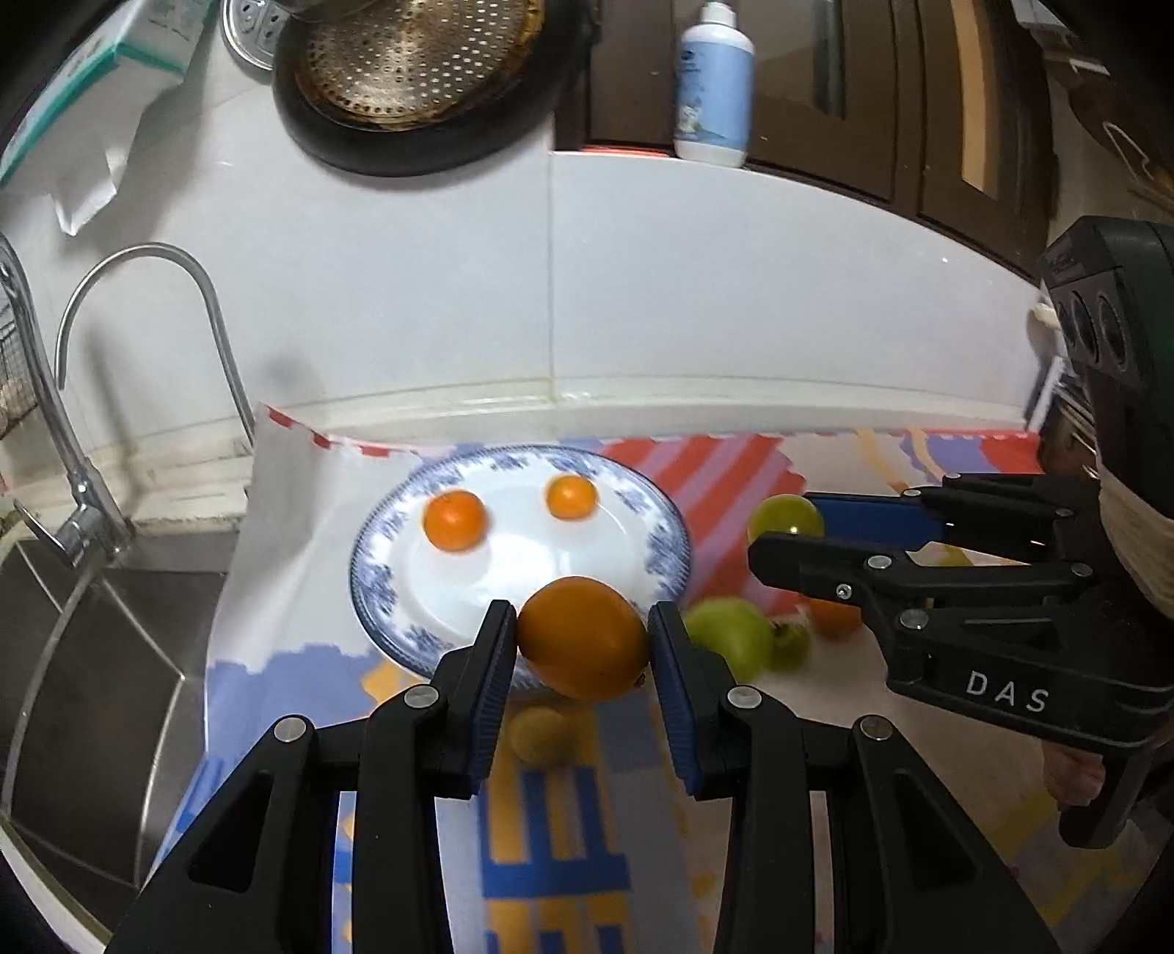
**I'd like to know the width of the smooth orange fruit near (580, 637).**
1.2 in wide.

**I'd like to know the width of the smaller orange near (572, 498).**
1.4 in wide.

**Which object lies further away from the lens, the blue-rimmed plate or the smaller orange near (572, 498)?**
My answer is the smaller orange.

**Measure how far the blue-rimmed plate near (422, 601) and the smaller orange near (572, 498) are from each other.**
My estimate is 4.7 in.

